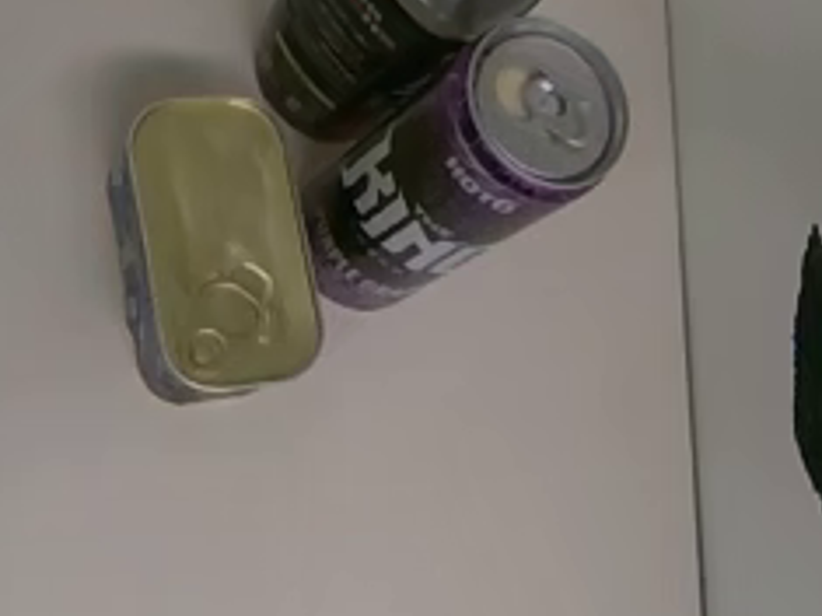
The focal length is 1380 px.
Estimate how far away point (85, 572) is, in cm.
45.6
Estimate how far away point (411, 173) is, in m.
0.43
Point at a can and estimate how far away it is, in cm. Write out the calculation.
Pixel: (522, 124)
Edges: (416, 103), (505, 237)
Apparent size = √((505 − 416)² + (237 − 103)²) = 161 px
Physical size ≈ 5.0 cm
Depth = focal length × physical size ÷ apparent size = 1380 × 5.0 ÷ 161 = 42.9 cm
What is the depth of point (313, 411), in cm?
50.7
